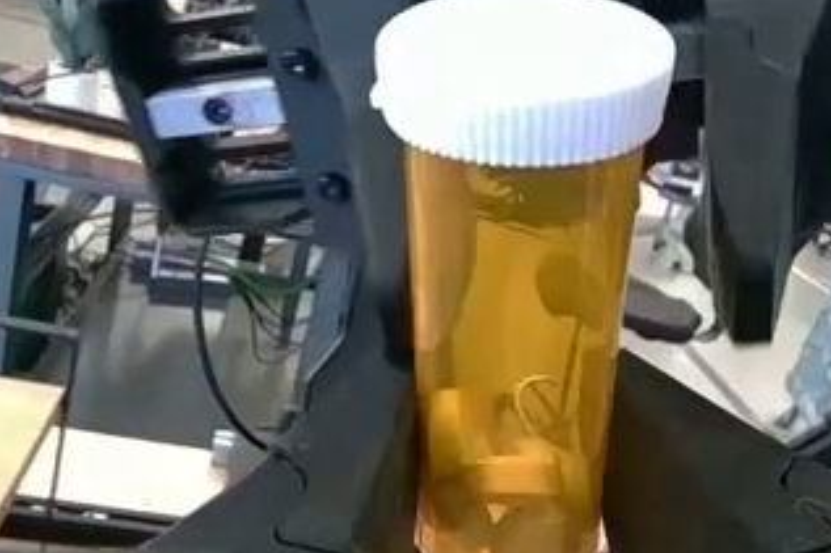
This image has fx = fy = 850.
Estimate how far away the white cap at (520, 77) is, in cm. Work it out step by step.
Real size ≈ 2.6 cm
Edge pixels: (378, 77), (672, 77)
Apparent size = 672 − 378 = 294 px
Distance = focal length × real size / apparent size = 850 × 2.6 / 294 = 7.5 cm
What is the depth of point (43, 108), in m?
1.549
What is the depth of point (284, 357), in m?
2.616
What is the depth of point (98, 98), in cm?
165.2
